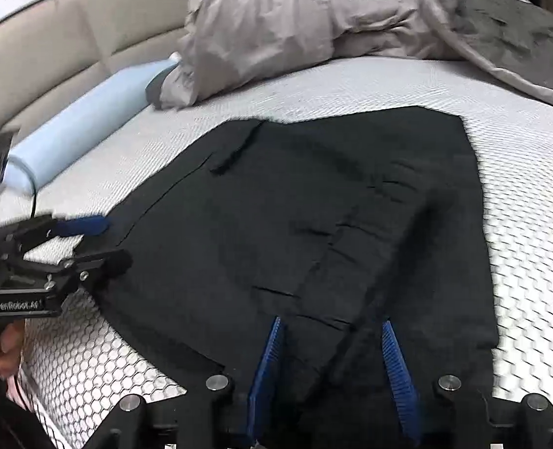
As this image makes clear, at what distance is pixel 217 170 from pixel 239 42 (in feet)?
1.605

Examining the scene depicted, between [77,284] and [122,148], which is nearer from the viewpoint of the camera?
[77,284]

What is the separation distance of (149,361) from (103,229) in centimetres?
13.0

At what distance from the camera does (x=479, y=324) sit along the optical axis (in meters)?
0.123

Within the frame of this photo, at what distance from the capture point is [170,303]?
172 millimetres

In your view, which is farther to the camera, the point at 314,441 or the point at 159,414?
the point at 314,441

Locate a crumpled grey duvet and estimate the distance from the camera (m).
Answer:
(295,12), 0.591 m

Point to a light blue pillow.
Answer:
(84, 121)

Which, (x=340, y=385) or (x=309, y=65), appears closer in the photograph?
(x=340, y=385)

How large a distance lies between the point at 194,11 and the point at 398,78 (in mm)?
465

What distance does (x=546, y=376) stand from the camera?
0.092 metres

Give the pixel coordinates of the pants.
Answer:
(320, 188)

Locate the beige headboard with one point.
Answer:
(50, 52)

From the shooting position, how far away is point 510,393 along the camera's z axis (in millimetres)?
96

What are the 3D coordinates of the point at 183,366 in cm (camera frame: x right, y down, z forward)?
(-5.4, 7.6, 14.8)

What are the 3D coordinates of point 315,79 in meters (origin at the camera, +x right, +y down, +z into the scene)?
(0.074, -0.323, 0.611)

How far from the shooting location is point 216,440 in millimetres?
55

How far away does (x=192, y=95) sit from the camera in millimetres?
638

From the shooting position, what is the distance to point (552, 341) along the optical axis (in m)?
0.103

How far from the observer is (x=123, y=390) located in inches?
6.21

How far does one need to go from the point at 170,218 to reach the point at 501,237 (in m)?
0.243
